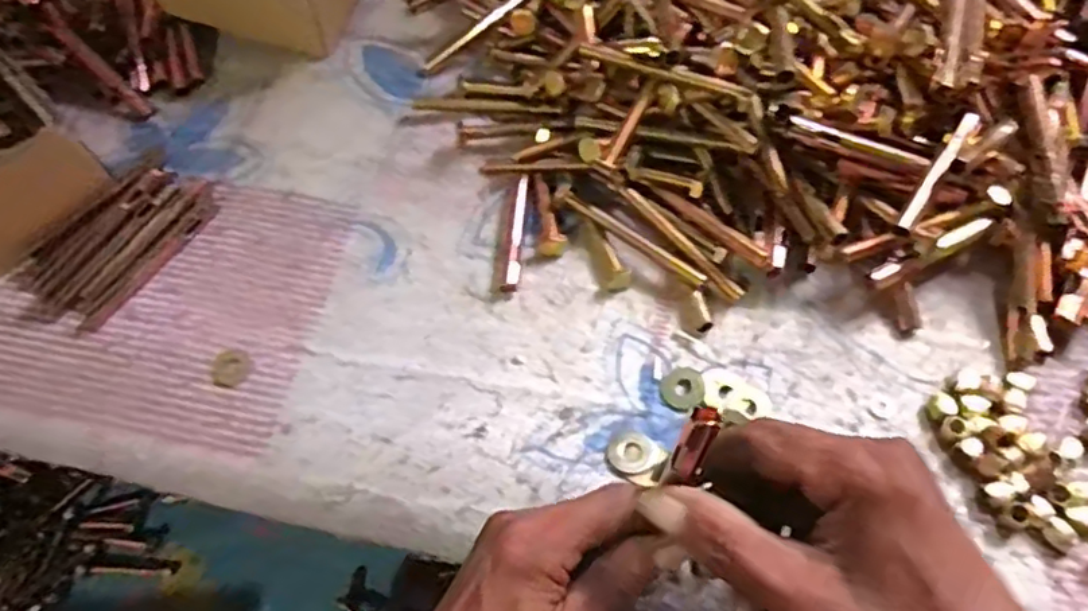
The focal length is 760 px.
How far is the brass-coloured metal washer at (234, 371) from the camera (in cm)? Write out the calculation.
Opposite edges: (210, 368), (253, 368)
Actual size ≈ 2.4 cm
Apparent size = 253 - 210 = 43 px
Distance from the camera = focal length · actual size / apparent size = 760 · 2.4 / 43 = 42.4 cm
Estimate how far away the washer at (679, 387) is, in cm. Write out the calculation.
Opposite edges: (658, 390), (704, 390)
Actual size ≈ 2.5 cm
Apparent size = 704 - 658 = 46 px
Distance from the camera = focal length · actual size / apparent size = 760 · 2.5 / 46 = 41.3 cm
